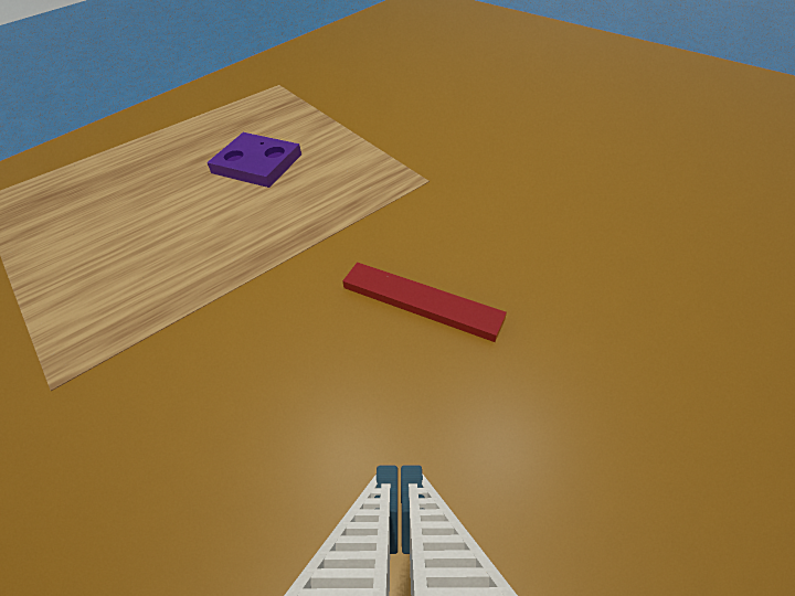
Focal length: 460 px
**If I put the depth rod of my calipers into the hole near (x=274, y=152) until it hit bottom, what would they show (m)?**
0.008

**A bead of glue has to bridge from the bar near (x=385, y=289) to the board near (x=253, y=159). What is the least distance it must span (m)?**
0.163

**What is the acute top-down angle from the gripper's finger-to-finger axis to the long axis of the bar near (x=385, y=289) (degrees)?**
27

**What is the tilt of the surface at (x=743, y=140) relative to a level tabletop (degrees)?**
0

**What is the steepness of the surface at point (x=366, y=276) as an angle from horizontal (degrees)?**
0

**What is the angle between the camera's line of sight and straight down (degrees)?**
41

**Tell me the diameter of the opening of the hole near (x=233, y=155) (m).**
0.022

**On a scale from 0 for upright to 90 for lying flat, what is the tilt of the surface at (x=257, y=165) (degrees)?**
90

